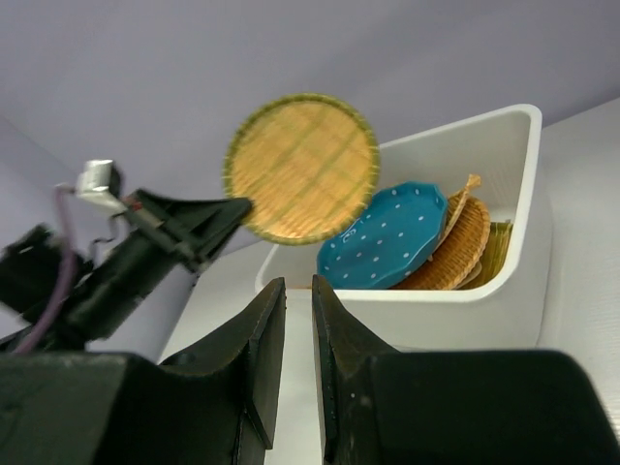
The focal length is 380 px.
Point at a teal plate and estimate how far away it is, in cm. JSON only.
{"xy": [383, 237], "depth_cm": 50.1}
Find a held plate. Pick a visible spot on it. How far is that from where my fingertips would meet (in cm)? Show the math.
Where the fingertips would meet: pixel (298, 284), depth ≈ 14.9 cm
Held plate: pixel (302, 168), depth ≈ 42.5 cm
Ahead = object depth - fingertip depth = 42.5 - 14.9 = 27.6 cm
Right of the fingertips ≈ -0.5 cm
Down from the fingertips ≈ -9.4 cm
Distance = √(ahead² + right² + down²) = √(27.6² + (-0.5)² + (-9.4)²) = 29.2 cm
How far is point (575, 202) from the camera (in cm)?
50.3
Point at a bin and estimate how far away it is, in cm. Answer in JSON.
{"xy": [455, 314], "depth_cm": 35.4}
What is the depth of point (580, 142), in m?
0.57
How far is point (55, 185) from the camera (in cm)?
89.2
